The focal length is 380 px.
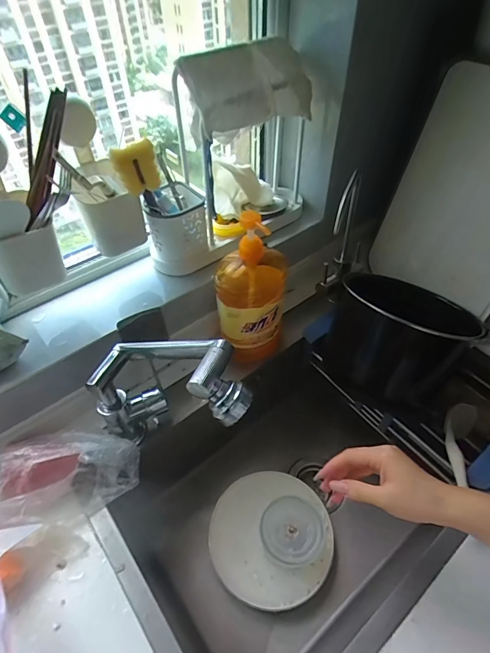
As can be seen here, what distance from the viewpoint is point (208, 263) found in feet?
2.074

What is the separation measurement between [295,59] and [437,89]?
212mm

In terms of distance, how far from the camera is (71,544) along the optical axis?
1.622 feet

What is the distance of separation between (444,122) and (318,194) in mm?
230

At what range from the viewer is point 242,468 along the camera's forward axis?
0.765 meters

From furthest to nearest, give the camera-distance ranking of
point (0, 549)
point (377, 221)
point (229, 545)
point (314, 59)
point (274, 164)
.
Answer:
point (377, 221) → point (274, 164) → point (229, 545) → point (314, 59) → point (0, 549)

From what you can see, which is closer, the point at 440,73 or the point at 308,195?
the point at 440,73

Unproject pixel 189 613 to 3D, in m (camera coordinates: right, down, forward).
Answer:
(-0.087, 0.452, 0.597)

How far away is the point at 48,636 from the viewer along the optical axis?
0.437m

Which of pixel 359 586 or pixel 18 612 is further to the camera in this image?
pixel 359 586

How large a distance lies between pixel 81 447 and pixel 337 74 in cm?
63.6

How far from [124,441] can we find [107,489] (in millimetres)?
72

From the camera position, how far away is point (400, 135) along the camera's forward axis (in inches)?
27.07

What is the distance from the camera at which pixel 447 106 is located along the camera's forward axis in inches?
23.02

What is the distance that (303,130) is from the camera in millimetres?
612

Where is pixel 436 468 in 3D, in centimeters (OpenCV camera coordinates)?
(30.3, 22.6, 60.1)

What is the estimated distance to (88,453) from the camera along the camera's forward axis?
0.506m

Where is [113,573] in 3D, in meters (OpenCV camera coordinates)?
(-0.165, 0.309, 0.476)

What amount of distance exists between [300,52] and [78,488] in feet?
2.324

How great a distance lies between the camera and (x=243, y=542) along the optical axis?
0.643m

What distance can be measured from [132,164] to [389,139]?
493 millimetres

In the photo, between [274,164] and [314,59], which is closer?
[314,59]

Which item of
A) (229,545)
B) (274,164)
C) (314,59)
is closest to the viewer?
(314,59)
